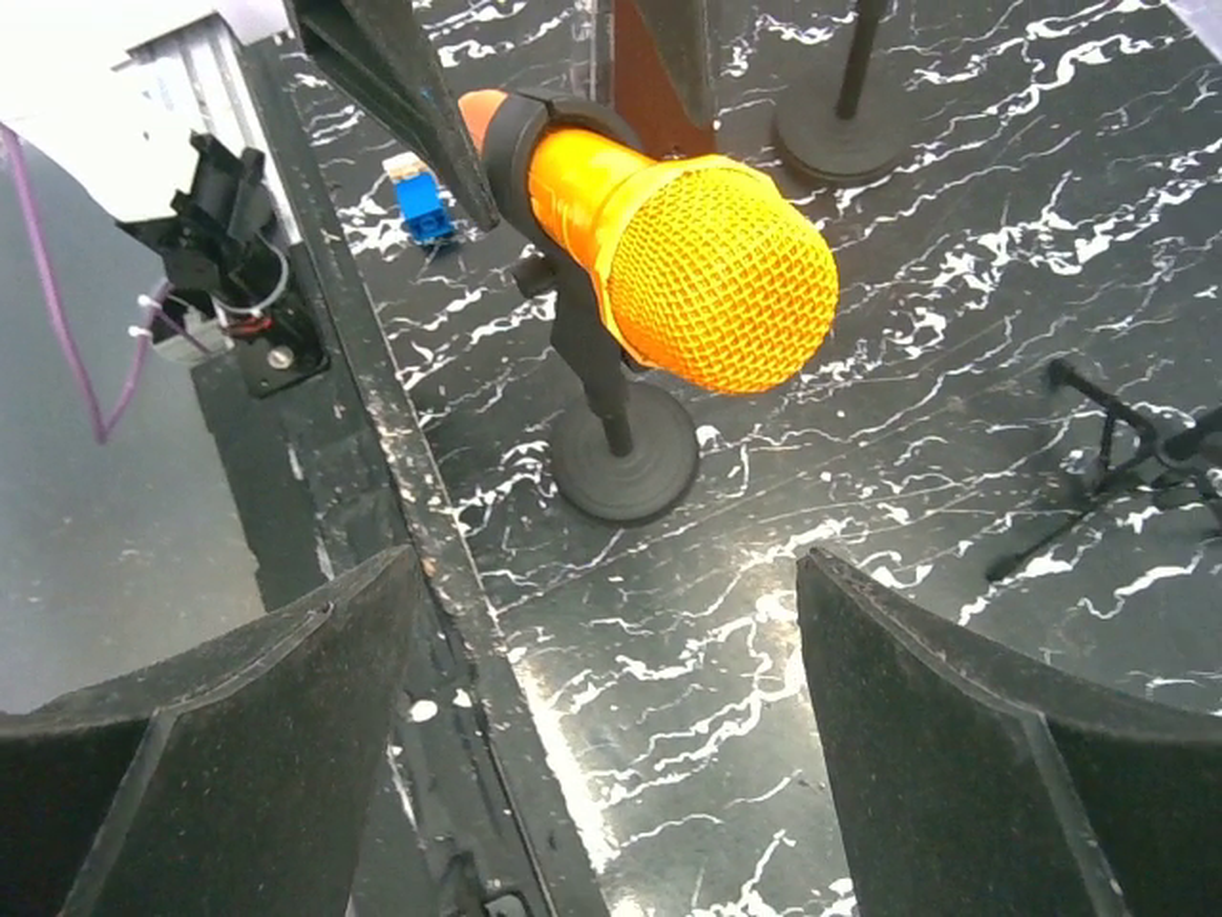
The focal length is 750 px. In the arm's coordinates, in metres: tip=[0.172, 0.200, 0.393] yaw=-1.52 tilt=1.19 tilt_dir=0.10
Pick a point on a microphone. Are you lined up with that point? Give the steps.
Microphone: pixel (711, 272)
Spot straight below the gripper: (666, 673)
Offset right in the image: about 0.023 m
Offset up in the image: about 0.053 m
Image right, in the arm's axes = (cos(yaw), sin(yaw)) = (cos(-1.52), sin(-1.52)) = (0.051, -0.999)
Image up, in the arm's axes = (-sin(yaw), cos(yaw)) = (0.999, 0.051)
Move = offset right * image right + offset up * image up = 0.023 * (0.051, -0.999) + 0.053 * (0.999, 0.051) = (0.054, -0.020) m
New position = tip + move = (0.172, 0.200) + (0.054, -0.020) = (0.226, 0.180) m
Length of the move = sqrt(0.054^2 + (-0.020)^2) = 0.058 m
Lined up (within 0.02 m)? 0.058 >= 0.02, so no
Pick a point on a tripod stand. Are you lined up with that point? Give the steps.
Tripod stand: pixel (1173, 467)
Spot straight below the gripper: (666, 673)
Offset right in the image: about 0.291 m
Offset up in the image: about 0.105 m
Image right, in the arm's axes = (cos(yaw), sin(yaw)) = (cos(-1.52), sin(-1.52)) = (0.051, -0.999)
Image up, in the arm's axes = (-sin(yaw), cos(yaw)) = (0.999, 0.051)
Move = offset right * image right + offset up * image up = 0.291 * (0.051, -0.999) + 0.105 * (0.999, 0.051) = (0.120, -0.285) m
New position = tip + move = (0.172, 0.200) + (0.120, -0.285) = (0.292, -0.085) m
Length of the move = sqrt(0.120^2 + (-0.285)^2) = 0.309 m
Lined up (within 0.02 m)? 0.309 >= 0.02, so no
